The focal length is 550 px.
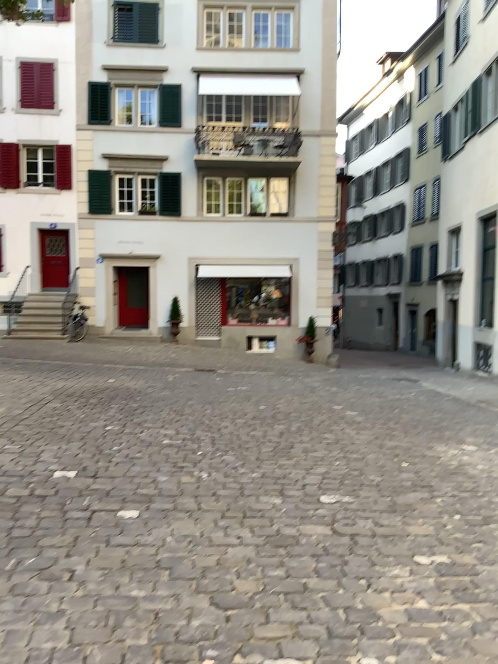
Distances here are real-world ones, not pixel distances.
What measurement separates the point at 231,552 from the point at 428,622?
1035mm

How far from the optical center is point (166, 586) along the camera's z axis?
8.27 feet

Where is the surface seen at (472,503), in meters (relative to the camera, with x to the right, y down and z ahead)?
(1.54, 1.23, 3.80)

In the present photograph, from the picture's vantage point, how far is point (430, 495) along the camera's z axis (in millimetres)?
3936

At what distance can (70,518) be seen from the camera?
127 inches

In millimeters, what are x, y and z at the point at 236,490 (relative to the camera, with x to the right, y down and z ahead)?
(-85, 1180, 3938)

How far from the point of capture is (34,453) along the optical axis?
4.42 meters

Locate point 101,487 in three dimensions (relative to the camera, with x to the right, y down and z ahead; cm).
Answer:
(-101, 112, 380)

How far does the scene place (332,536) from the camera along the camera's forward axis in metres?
3.20

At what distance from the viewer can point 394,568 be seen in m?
2.84

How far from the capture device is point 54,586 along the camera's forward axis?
245 centimetres

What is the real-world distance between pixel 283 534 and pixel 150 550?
0.78 metres

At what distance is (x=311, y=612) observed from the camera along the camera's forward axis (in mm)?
2398

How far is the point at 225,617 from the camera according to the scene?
2326 mm
